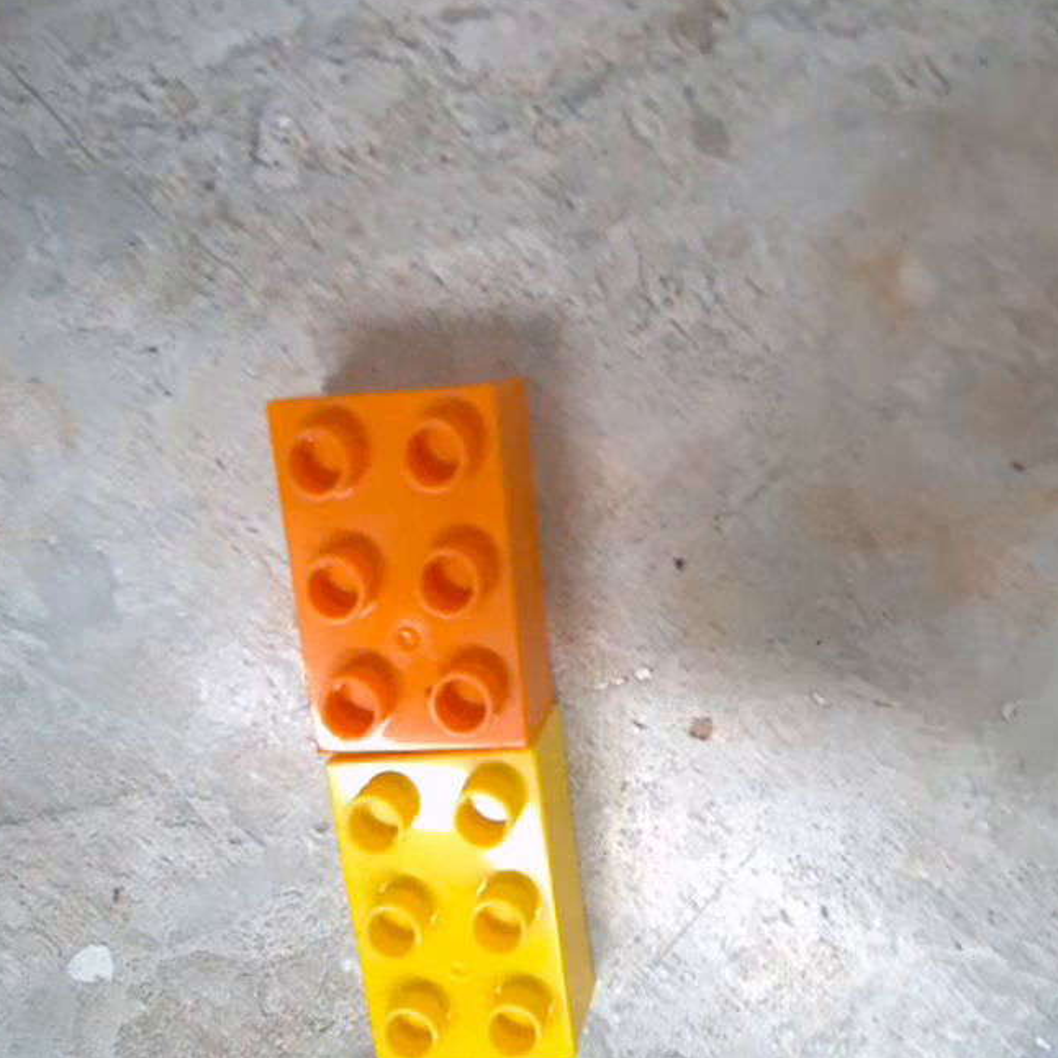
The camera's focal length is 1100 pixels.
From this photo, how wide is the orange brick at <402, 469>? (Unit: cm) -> 3.4 cm
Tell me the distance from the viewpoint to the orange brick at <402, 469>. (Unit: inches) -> 6.0 in
